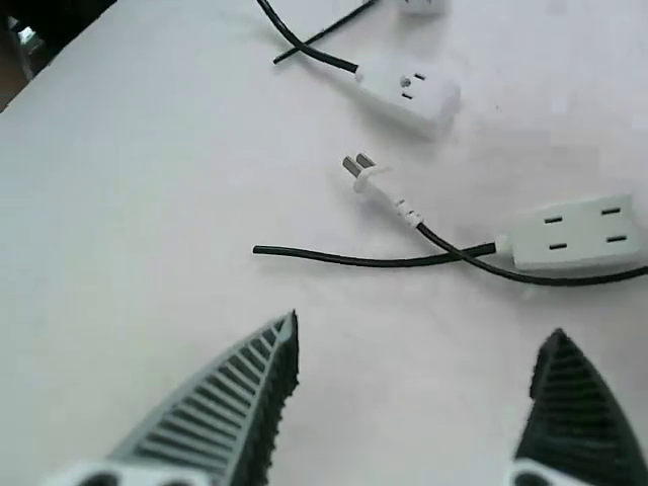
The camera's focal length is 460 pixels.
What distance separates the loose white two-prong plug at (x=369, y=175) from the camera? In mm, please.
236 mm
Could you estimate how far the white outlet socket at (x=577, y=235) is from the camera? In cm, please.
19.4 cm
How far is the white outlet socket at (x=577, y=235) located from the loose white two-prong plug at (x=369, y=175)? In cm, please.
9.9 cm
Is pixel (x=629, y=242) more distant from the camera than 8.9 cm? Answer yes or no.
Yes
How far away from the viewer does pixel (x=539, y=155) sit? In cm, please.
22.6 cm
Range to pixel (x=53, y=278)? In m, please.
0.328 m
